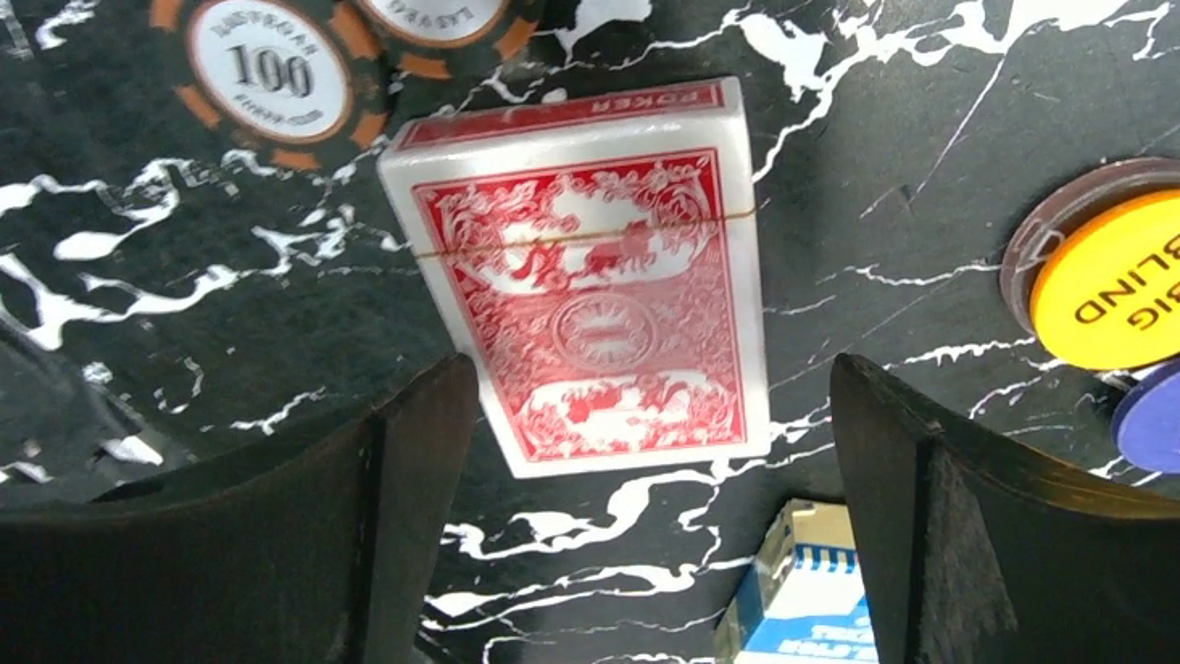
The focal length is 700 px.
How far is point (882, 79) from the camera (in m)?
0.133
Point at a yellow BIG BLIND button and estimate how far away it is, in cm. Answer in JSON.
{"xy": [1151, 276], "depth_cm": 15.1}
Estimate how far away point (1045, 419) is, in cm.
19.5
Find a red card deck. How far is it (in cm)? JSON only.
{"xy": [576, 203], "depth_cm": 12.7}
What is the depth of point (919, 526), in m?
0.092
